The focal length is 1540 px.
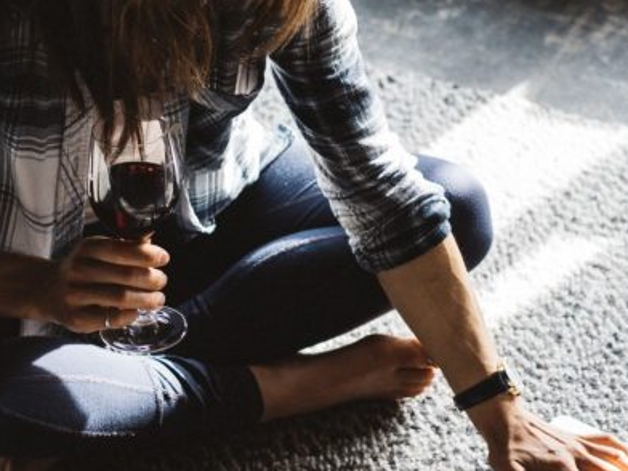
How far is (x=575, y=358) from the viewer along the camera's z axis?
1.63 m

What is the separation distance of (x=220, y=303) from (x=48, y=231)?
200 millimetres

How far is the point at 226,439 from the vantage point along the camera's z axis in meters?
1.49

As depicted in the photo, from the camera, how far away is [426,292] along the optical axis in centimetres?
137

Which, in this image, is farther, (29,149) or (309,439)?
(309,439)

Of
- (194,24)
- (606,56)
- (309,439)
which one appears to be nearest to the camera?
(194,24)

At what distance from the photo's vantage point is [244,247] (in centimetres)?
152

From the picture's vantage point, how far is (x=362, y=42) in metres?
2.15

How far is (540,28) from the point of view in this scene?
7.23 feet

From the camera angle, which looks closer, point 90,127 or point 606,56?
point 90,127

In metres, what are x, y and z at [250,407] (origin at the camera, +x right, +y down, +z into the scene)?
(-0.06, 0.16, 1.47)

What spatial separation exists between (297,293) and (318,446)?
156mm

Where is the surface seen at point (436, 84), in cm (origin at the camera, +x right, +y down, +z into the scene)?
(16, -20, 204)

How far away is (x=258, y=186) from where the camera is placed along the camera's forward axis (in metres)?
1.54

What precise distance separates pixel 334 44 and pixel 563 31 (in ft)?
3.15

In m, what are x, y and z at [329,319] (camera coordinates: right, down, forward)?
(0.01, 0.08, 1.49)

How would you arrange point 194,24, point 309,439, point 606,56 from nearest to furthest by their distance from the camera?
point 194,24
point 309,439
point 606,56

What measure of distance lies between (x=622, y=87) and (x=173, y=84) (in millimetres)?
998

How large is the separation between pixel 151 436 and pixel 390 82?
78cm

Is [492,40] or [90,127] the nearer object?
[90,127]

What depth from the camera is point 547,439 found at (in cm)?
138

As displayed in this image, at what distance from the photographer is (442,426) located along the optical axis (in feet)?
5.03

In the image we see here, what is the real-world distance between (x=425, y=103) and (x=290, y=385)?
0.63 meters
